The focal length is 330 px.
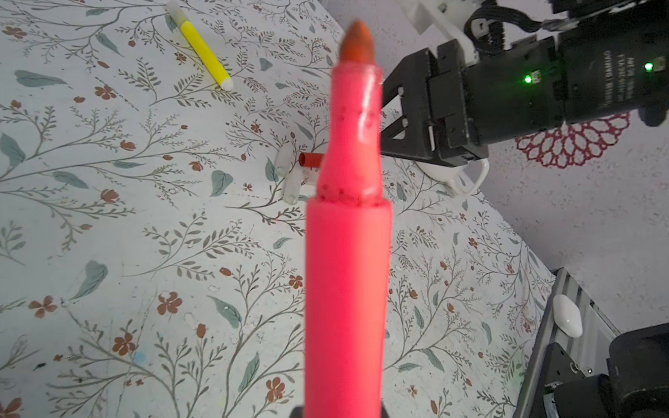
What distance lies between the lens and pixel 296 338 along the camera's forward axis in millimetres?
269

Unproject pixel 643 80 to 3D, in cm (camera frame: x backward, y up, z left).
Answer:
(-19.1, 6.8, -17.7)

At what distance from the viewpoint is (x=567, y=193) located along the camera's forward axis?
57.2 centimetres

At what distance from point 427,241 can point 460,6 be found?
26.0 cm

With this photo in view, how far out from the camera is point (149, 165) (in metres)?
0.296

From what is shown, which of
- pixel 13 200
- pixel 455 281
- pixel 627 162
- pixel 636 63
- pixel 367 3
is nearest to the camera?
pixel 636 63

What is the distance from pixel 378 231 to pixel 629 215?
66.3cm

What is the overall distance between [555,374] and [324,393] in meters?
0.467

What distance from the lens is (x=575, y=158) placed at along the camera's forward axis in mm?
554

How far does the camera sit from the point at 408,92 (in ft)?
0.795

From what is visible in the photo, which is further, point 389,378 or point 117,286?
point 389,378

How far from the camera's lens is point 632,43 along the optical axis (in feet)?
0.624

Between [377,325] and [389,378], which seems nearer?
[377,325]

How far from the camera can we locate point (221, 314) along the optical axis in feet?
0.825

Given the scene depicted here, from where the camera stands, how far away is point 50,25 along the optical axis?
33.0 centimetres

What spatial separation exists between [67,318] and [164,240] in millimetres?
78

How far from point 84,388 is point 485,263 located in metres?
0.472

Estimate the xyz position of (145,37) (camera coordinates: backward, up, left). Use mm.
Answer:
(-387, 176, 208)

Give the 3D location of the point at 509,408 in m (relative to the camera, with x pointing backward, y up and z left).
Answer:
(-0.342, -0.203, -0.189)

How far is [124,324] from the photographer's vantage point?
0.712 feet

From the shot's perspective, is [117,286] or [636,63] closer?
[636,63]

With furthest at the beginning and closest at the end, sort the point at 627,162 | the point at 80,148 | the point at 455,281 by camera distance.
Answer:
the point at 627,162 → the point at 455,281 → the point at 80,148

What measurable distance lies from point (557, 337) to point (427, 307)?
0.808 feet
